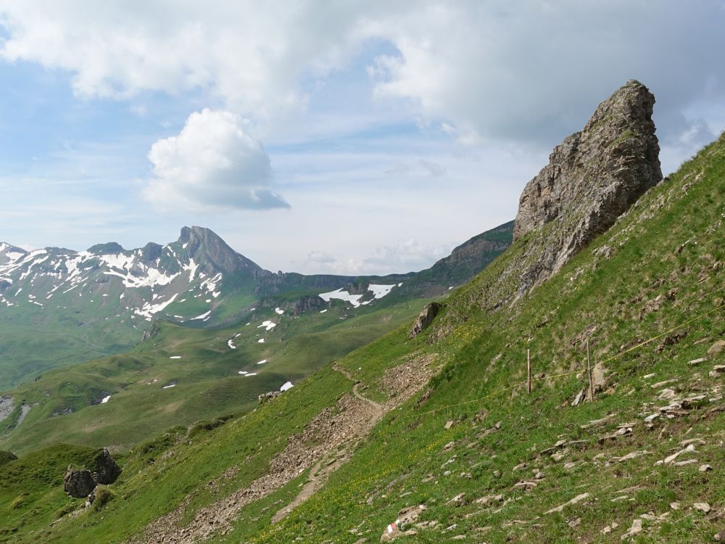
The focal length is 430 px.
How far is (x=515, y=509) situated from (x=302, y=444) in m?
37.2

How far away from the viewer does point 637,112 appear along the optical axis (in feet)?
199

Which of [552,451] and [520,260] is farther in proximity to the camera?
[520,260]

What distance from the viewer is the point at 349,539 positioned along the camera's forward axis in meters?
19.9

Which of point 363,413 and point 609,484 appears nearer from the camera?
point 609,484

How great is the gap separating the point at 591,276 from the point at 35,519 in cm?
9370

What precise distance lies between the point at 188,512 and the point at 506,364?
36508mm

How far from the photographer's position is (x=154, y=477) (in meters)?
65.4

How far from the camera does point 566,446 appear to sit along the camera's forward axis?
1852 cm

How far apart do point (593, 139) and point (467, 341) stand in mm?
38280

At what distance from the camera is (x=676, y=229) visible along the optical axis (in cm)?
2941

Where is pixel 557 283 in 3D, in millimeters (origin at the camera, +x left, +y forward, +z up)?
(-18951, 41812, -1165)

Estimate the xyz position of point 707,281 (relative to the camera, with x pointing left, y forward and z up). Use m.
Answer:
(-18.79, 23.41, -0.49)

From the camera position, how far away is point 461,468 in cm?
2222

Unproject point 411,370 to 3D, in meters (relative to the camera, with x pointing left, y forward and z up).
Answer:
(-6.33, 55.59, -12.72)

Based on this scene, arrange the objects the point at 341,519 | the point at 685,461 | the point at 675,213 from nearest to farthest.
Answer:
the point at 685,461, the point at 341,519, the point at 675,213

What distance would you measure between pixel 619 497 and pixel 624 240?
93.9ft

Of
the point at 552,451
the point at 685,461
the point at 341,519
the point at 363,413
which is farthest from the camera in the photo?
the point at 363,413

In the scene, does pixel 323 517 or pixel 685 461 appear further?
pixel 323 517

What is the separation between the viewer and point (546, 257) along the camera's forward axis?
181 ft

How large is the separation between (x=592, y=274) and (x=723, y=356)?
1712cm

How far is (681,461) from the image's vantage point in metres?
13.1

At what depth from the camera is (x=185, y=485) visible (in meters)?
51.8
